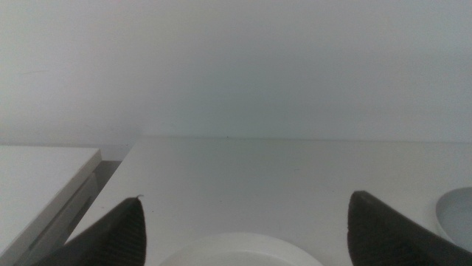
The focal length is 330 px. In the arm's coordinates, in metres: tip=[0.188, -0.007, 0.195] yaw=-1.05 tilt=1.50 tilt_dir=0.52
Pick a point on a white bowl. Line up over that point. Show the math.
White bowl: at (236, 250)
Spot straight below the gripper: below the picture
Gap right in the picture ≈ 0.006 m
Gap up in the picture ≈ 0.187 m
Picture right, in the arm's axes = (cos(yaw), sin(yaw)) = (cos(-1.05), sin(-1.05)) = (0.498, -0.867)
Picture up, in the arm's axes = (-sin(yaw), cos(yaw)) = (0.867, 0.498)
Move = gap right × picture right + gap up × picture up = 0.006 × (0.498, -0.867) + 0.187 × (0.867, 0.498) = (0.165, 0.088) m
Target = tip + move = (0.188, -0.007) + (0.165, 0.088) = (0.353, 0.081) m
Length of the move = √(0.165² + 0.088²) = 0.187 m
Lined up before the move (within 0.02 m)? 0.187 ≥ 0.02, so no
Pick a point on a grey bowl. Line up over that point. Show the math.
Grey bowl: at (456, 214)
Spot straight below the gripper: below the picture
Gap right in the picture ≈ 0.294 m
Gap up in the picture ≈ 0.255 m
Picture right, in the arm's axes = (cos(yaw), sin(yaw)) = (cos(-1.05), sin(-1.05)) = (0.498, -0.867)
Picture up, in the arm's axes = (-sin(yaw), cos(yaw)) = (0.867, 0.498)
Move = gap right × picture right + gap up × picture up = 0.294 × (0.498, -0.867) + 0.255 × (0.867, 0.498) = (0.367, -0.128) m
Target = tip + move = (0.188, -0.007) + (0.367, -0.128) = (0.555, -0.135) m
Length of the move = √(0.367² + (-0.128)²) = 0.389 m
Lined up before the move (within 0.02 m)? 0.389 ≥ 0.02, so no
